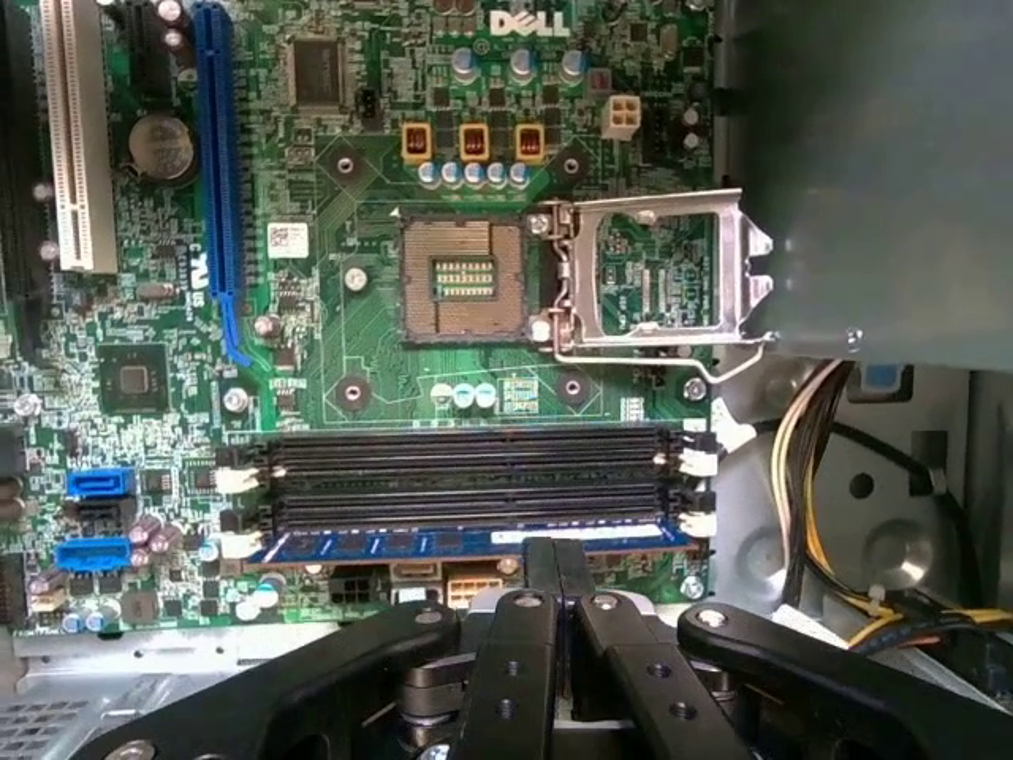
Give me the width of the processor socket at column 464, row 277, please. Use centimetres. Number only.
4.0
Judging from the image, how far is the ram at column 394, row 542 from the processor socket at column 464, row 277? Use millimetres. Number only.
90
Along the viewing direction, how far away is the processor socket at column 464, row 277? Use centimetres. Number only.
21.1
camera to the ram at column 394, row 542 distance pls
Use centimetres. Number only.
20.1
